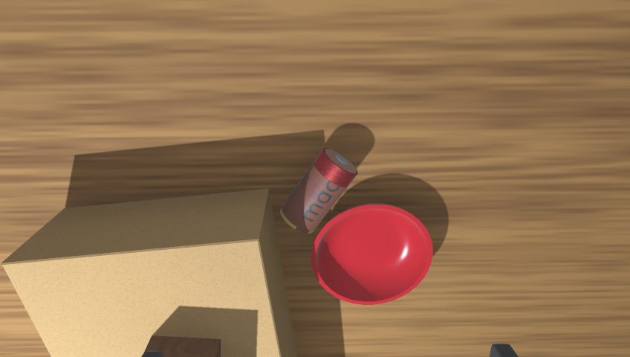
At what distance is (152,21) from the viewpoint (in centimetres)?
21.7

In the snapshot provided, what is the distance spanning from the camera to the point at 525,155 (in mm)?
254

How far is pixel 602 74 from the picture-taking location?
0.23 metres

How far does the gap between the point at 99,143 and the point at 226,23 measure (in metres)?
0.11

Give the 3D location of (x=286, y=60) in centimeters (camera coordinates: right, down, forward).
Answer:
(-1.7, -6.8, 22.7)

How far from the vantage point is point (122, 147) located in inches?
9.73

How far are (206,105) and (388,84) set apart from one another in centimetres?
10.9

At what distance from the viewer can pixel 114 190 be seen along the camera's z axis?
25.9cm

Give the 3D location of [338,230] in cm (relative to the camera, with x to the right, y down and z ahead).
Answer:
(1.6, 3.5, 27.0)

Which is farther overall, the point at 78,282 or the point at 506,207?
the point at 506,207

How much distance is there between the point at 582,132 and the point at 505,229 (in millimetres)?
79

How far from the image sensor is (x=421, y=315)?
1.016 ft

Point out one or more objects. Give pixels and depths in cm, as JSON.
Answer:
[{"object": "box", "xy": [157, 277], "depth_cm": 21.4}, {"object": "bowl", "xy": [371, 253], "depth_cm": 27.9}, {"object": "battery", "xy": [318, 191], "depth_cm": 23.4}]

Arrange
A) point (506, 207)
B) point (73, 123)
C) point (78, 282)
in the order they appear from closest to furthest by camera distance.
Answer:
1. point (78, 282)
2. point (73, 123)
3. point (506, 207)

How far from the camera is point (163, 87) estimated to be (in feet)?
0.76

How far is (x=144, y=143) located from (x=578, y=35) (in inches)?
10.41

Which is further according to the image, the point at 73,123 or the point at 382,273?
the point at 382,273

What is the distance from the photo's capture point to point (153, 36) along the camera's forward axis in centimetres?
22.0
